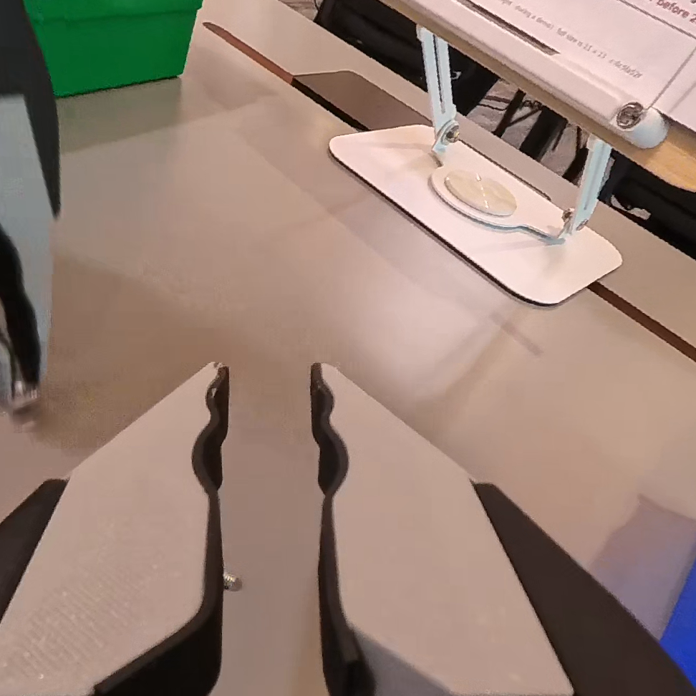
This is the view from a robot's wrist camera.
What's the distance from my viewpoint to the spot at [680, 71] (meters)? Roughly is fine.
0.33 meters
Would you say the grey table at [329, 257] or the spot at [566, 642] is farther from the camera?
the grey table at [329, 257]
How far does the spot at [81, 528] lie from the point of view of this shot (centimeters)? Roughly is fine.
8 centimeters
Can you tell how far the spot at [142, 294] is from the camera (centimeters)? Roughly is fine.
29 centimeters
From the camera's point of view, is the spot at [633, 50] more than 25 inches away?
nope
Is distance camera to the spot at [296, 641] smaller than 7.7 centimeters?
nope
